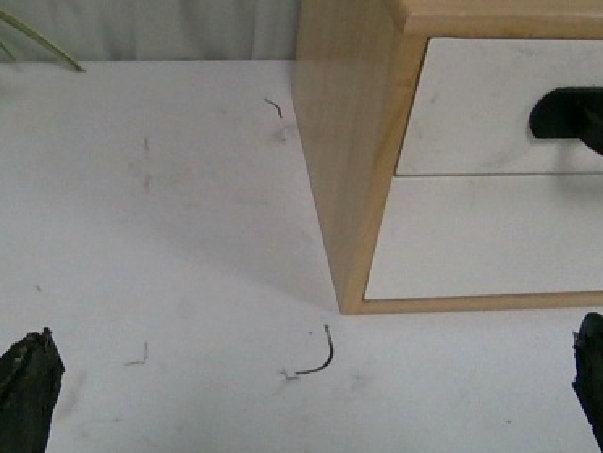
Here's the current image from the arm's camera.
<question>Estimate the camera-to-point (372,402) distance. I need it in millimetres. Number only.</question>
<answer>373</answer>
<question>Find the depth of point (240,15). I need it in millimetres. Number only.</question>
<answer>596</answer>
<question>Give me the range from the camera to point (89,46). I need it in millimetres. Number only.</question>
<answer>591</answer>
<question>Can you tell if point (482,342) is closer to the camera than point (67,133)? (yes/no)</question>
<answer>yes</answer>
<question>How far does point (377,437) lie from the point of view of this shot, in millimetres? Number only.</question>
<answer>358</answer>
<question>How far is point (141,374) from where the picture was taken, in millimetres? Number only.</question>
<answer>366</answer>
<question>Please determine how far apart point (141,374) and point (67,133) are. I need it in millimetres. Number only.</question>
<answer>244</answer>
